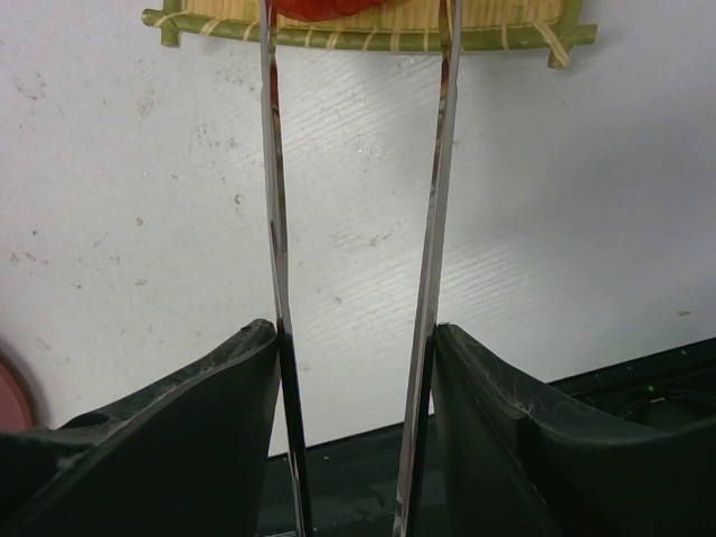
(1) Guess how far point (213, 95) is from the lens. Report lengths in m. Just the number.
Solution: 0.288
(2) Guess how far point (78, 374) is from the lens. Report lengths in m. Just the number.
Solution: 0.390
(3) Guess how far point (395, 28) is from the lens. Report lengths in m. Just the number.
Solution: 0.242
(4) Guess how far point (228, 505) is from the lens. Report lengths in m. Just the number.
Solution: 0.094
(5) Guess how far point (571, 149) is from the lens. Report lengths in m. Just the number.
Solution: 0.245
